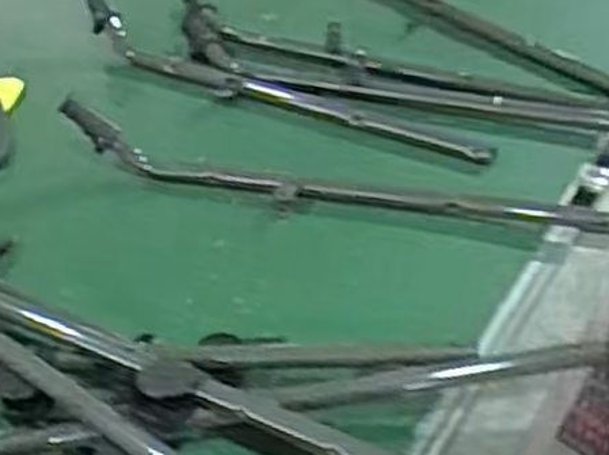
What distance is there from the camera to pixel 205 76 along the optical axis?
1.124 m

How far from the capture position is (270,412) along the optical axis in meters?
0.696

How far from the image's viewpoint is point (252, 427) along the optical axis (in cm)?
69.9

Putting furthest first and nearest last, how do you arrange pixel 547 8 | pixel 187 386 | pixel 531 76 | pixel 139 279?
pixel 547 8 → pixel 531 76 → pixel 139 279 → pixel 187 386

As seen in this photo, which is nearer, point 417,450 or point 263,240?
point 417,450

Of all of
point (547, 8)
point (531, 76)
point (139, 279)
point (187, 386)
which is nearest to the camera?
point (187, 386)

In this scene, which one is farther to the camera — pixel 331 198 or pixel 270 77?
pixel 270 77

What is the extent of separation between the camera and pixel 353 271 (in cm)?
89.0

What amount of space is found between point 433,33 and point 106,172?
0.406 meters

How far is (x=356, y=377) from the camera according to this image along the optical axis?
71.1cm

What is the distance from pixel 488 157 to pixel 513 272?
153mm

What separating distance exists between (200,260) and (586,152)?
396mm

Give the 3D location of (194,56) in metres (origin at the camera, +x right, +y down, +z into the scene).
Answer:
(-0.129, -0.199, 1.160)

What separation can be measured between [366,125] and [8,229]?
1.242 ft

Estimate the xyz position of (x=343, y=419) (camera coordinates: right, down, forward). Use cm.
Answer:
(3.0, 14.9, 75.5)

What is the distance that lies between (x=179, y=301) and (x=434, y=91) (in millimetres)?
376

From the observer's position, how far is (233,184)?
0.978 m

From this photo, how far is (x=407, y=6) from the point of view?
4.037ft

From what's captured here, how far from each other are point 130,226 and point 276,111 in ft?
0.695

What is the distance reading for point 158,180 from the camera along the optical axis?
3.298ft

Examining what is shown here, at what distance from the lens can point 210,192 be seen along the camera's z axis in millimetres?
980

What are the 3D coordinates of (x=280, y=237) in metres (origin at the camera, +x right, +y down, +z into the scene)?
(-0.023, 0.010, 0.923)

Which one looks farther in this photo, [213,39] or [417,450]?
[213,39]
